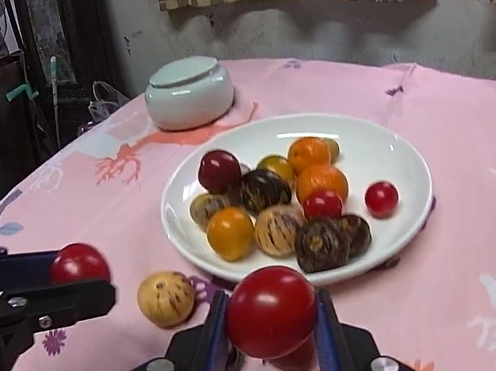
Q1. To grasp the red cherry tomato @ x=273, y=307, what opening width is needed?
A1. 1.1 in

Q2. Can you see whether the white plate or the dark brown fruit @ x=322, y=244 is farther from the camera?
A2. The white plate

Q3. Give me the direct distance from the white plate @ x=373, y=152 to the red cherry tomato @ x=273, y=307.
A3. 12.0 in

